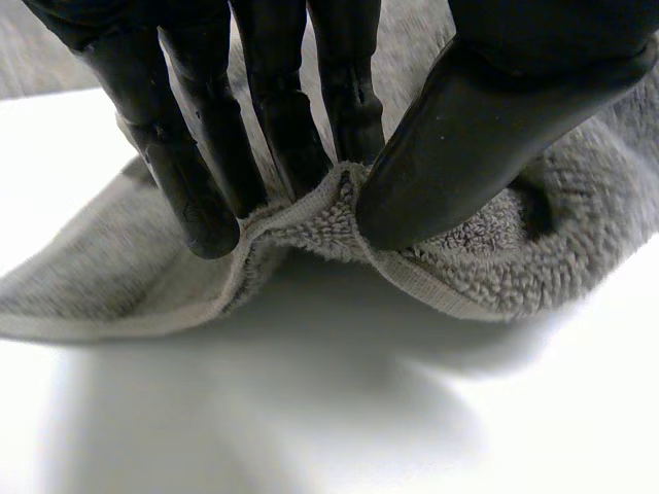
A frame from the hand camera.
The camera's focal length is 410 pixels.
[INFO] distance camera to pixel 54,84 (cm): 58.8
[INFO] distance camera to pixel 38,24 (cm): 55.3
[INFO] distance camera to pixel 9,186 (cm): 32.6
[INFO] distance camera to pixel 40,122 (cm): 46.1
[INFO] distance camera to pixel 32,68 (cm): 56.5
